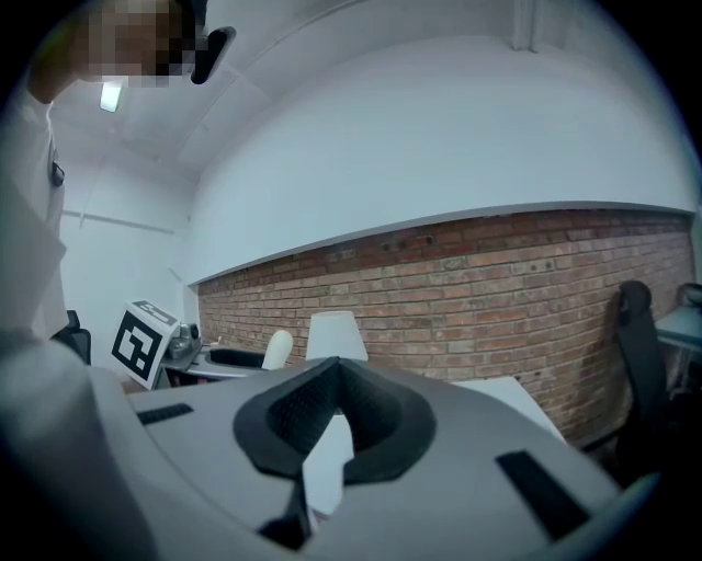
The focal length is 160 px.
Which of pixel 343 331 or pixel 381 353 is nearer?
pixel 343 331

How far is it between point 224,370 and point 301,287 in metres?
0.787

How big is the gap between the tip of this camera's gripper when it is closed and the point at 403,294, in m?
0.632

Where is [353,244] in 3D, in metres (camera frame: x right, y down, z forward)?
(0.028, -0.170, 0.797)

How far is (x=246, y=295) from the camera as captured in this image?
1149 mm

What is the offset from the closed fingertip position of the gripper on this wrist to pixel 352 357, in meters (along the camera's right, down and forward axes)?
(0.021, 0.183, 0.366)

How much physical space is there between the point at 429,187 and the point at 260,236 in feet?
2.936

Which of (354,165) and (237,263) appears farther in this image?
(237,263)

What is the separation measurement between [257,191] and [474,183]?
1195 mm

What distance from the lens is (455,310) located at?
0.594 metres

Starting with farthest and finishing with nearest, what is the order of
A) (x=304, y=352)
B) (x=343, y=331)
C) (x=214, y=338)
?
(x=214, y=338)
(x=304, y=352)
(x=343, y=331)

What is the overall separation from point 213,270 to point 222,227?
36.1 centimetres

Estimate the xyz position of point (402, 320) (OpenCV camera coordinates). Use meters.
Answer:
(0.233, 0.176, 0.683)

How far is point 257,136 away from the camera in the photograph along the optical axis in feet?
3.508

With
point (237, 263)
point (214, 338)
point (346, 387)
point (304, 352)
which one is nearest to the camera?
point (346, 387)

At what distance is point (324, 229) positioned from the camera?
0.708 meters

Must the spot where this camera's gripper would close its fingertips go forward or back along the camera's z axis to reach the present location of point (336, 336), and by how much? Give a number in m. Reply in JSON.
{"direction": "forward", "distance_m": 0.377}

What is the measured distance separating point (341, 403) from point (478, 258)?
727 mm

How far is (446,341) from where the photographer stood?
1.959 ft

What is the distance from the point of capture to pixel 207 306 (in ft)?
4.863

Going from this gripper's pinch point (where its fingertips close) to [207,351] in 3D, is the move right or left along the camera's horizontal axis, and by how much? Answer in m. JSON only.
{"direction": "left", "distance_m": 0.180}

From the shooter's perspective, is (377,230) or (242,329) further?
(242,329)

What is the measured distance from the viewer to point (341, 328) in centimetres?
49.6

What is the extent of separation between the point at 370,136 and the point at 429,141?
0.921 feet

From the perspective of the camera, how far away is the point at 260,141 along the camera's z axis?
1.027 m

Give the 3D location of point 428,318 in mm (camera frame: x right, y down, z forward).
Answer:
(333, 161, 638)

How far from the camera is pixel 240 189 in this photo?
105.5 cm
